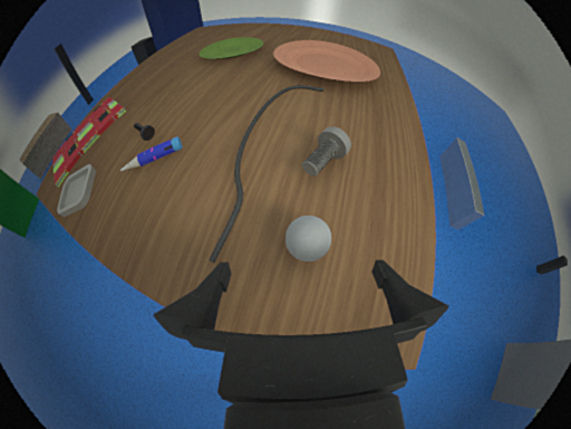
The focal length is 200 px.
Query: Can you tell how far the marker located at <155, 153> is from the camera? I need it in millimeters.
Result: 213
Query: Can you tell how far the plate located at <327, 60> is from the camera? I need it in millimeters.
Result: 341
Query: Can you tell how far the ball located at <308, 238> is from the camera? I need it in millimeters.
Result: 151
